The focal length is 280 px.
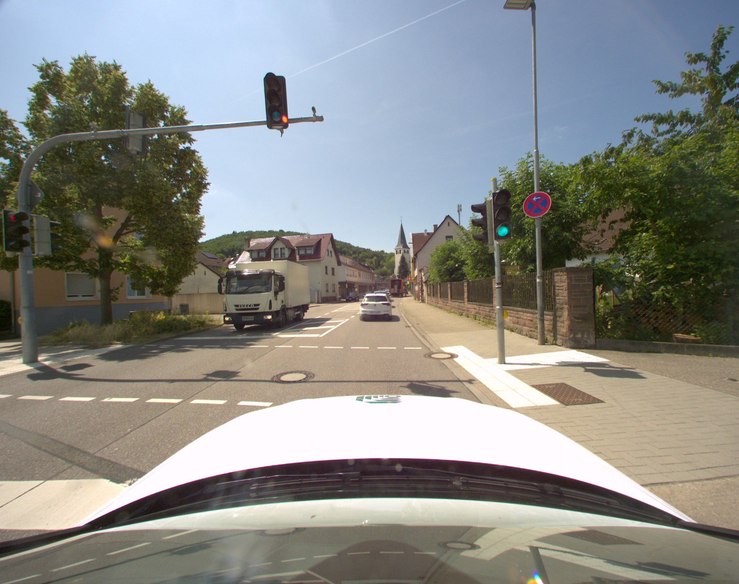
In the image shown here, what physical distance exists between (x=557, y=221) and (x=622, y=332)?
309 cm

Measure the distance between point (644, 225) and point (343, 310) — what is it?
773 inches

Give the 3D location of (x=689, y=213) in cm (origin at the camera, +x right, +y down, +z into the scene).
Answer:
(611, -147, 537)

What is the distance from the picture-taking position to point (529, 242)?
7902 millimetres

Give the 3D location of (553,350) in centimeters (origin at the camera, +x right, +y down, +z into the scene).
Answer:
(391, 129, 605)

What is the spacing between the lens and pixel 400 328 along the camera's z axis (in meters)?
11.5

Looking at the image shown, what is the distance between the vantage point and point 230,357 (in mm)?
6581

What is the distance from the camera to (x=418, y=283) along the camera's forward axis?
38.1m

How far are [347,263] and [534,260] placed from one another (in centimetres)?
5538

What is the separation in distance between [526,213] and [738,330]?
15.7ft

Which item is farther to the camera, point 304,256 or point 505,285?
point 304,256

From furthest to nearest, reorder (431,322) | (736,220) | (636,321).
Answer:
(431,322) > (636,321) > (736,220)

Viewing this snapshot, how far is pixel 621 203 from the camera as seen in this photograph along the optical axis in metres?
6.28

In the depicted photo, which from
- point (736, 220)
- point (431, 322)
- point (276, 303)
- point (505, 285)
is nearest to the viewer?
point (736, 220)

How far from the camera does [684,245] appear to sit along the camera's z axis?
20.2 feet

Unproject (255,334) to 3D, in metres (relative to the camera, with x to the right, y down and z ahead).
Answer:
(-4.48, 1.63, 10.39)

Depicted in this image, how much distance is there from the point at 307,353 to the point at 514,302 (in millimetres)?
6570

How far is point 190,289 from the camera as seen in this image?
3003 centimetres

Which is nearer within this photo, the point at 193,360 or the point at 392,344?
the point at 193,360

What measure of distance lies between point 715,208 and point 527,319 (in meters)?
4.13

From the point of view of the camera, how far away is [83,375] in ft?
17.7

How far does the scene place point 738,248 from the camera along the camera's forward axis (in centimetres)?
526
